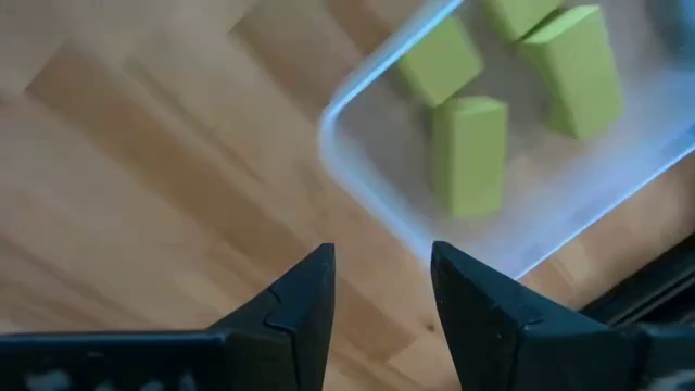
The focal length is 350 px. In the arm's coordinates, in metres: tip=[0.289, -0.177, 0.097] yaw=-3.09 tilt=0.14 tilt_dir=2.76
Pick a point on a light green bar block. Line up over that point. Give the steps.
Light green bar block: pixel (568, 50)
Spot straight below the gripper: (349, 154)
Gap right in the picture ≈ 0.104 m
Gap up in the picture ≈ 0.057 m
Picture right, in the arm's axes = (cos(yaw), sin(yaw)) = (cos(-3.09), sin(-3.09)) = (-0.999, -0.052)
Picture up, in the arm's axes = (-sin(yaw), cos(yaw)) = (0.052, -0.999)
Move = gap right × picture right + gap up × picture up = 0.104 × (-0.999, -0.052) + 0.057 × (0.052, -0.999) = (-0.101, -0.062) m
Target = tip + move = (0.289, -0.177) + (-0.101, -0.062) = (0.188, -0.239) m
Distance to move = √((-0.101)² + (-0.062)²) = 0.119 m
Lined up to begin with (within 0.02 m)? 0.119 ≥ 0.02, so no
